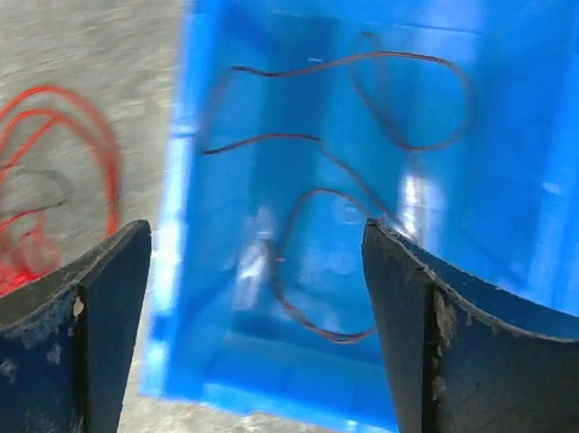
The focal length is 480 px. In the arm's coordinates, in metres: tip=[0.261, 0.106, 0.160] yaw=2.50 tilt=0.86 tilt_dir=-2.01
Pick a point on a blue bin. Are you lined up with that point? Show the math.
Blue bin: pixel (536, 203)
Spot straight below the gripper: (309, 191)
Error right in the image ~ 0.095 m
Error up in the image ~ 0.005 m (measured parallel to the ground, though from here the point appears below the landing spot)
Image right, in the arm's axes = (cos(yaw), sin(yaw)) = (cos(2.50), sin(2.50)) = (-0.801, 0.598)
Image up, in the arm's axes = (-sin(yaw), cos(yaw)) = (-0.598, -0.801)
Move = error right * image right + error up * image up = 0.095 * (-0.801, 0.598) + 0.005 * (-0.598, -0.801) = (-0.079, 0.053) m
New position = tip + move = (0.261, 0.106) + (-0.079, 0.053) = (0.182, 0.159) m
Length of the move = sqrt((-0.079)**2 + 0.053**2) = 0.095 m
Lined up (within 0.02 m)? 0.095 >= 0.02, so no
